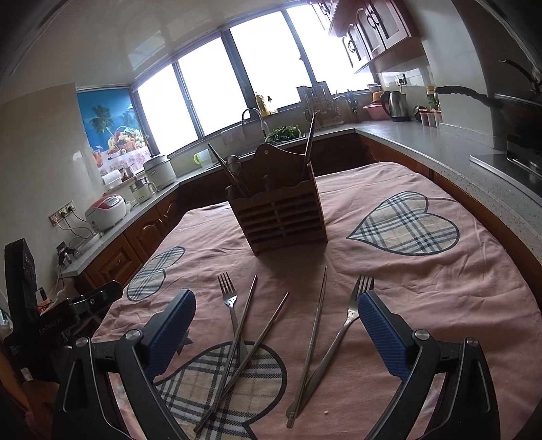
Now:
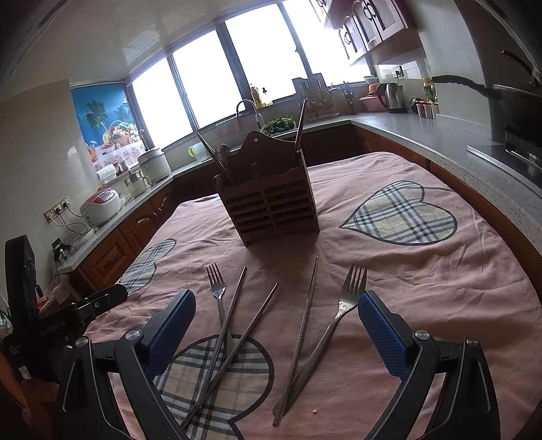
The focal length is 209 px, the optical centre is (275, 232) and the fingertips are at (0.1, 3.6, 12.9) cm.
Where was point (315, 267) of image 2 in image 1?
[324, 277]
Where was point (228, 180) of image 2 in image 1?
[239, 191]
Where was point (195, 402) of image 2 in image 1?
[210, 407]
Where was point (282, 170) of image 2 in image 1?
[292, 183]
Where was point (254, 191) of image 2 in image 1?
[265, 203]
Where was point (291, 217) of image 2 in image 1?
[301, 228]
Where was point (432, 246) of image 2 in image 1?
[435, 256]
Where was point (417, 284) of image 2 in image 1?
[421, 293]
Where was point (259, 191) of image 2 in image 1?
[270, 202]
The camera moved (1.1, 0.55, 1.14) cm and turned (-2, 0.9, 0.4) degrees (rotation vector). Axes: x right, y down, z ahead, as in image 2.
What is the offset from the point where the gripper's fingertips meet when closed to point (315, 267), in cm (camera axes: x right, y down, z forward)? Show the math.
Match in image 1: (324, 277)
Lens distortion: small
Corrected for the turn = (324, 277) rotated by (2, -0.9, -0.4) degrees = (321, 269)
Disparity in x = 321 − 315 = 6 px, too small to triangulate
Depth by eye ≈ 27.4 cm
Right of the camera = (x − centre x) × depth / focal length = (315 − 275) × 27.4 / 209 = 5.2 cm
Down from the camera = (y − centre y) × depth / focal length = (267 − 232) × 27.4 / 209 = 4.6 cm
Offset = (right, down, depth) − fingertips = (5.2, 4.6, 27.4) − (0.1, 3.6, 12.9) = (5.1, 1.0, 14.5) cm
Between the fingers? no
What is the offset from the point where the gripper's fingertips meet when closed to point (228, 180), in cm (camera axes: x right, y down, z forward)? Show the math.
Match in image 1: (239, 191)
Lens distortion: small
Corrected for the turn = (239, 191) rotated by (2, -0.9, -0.4) degrees = (235, 184)
Disparity in x = 235 − 228 = 7 px, too small to triangulate
Depth by eye ≈ 34.6 cm
Right of the camera ≈ -8.0 cm
Down from the camera ≈ -9.0 cm
Offset = (right, down, depth) − fingertips = (-8.0, -9.0, 34.6) − (0.1, 3.6, 12.9) = (-8.1, -12.6, 21.7) cm
Between the fingers? no
